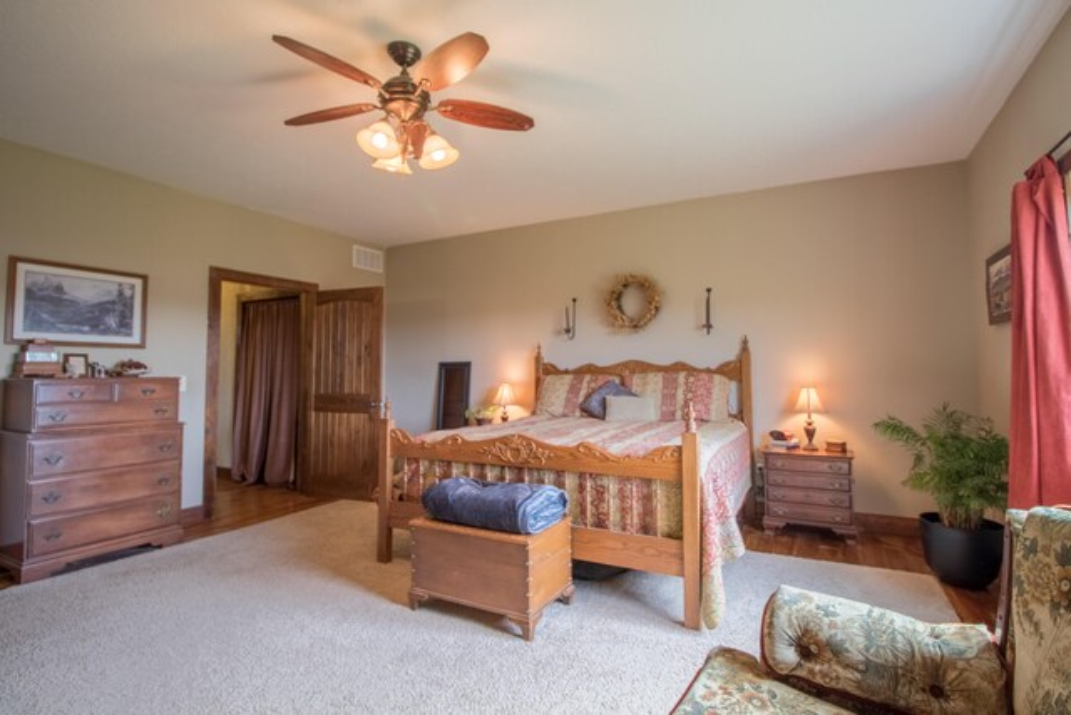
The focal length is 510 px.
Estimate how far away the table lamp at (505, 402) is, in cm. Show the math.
Opposite edges: (508, 382), (499, 420)
Actual span ~ 38.9 cm
Span in pixels = sqrt((508 - 499)**2 + (420 - 382)**2) = 39 px
Depth = focal length * actual span / span in pixels = 510 * 38.9 / 39 = 508.7 cm
